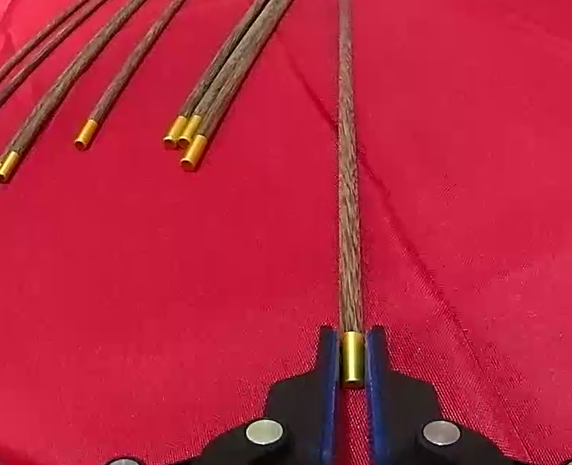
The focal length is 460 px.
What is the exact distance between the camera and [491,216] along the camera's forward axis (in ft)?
0.51

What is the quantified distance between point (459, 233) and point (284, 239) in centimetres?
6.2

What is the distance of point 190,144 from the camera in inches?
7.56

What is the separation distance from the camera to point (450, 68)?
0.707 feet

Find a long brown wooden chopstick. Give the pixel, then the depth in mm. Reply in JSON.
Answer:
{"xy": [347, 155], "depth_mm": 178}

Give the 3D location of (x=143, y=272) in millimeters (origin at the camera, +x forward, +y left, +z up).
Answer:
(159, 52, -14)

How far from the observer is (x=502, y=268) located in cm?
14.2

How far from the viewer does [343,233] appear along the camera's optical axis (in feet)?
0.51

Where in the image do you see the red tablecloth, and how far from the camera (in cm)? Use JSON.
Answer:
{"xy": [530, 168], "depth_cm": 16.8}

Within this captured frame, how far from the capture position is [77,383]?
13.6 centimetres

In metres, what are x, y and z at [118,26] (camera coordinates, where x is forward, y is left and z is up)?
(0.288, 0.124, 0.144)

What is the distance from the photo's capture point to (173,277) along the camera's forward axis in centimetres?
15.6

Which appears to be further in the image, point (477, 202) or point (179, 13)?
point (179, 13)

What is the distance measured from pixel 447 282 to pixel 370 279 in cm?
2.6

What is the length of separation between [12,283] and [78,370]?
0.182 feet

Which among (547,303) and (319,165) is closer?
(547,303)

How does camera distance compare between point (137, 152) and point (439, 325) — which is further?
point (137, 152)

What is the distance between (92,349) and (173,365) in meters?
0.03

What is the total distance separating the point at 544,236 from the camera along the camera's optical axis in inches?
5.81
